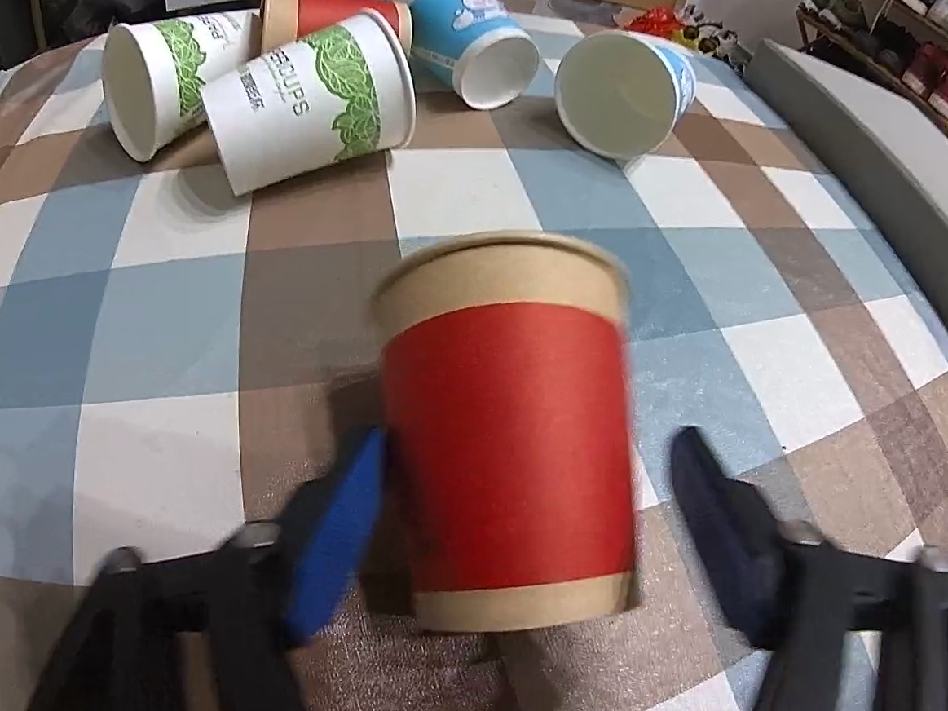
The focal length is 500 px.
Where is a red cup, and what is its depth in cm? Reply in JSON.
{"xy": [508, 437], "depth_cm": 9.2}
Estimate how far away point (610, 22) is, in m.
1.777
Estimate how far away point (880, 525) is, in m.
0.163
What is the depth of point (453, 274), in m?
0.102
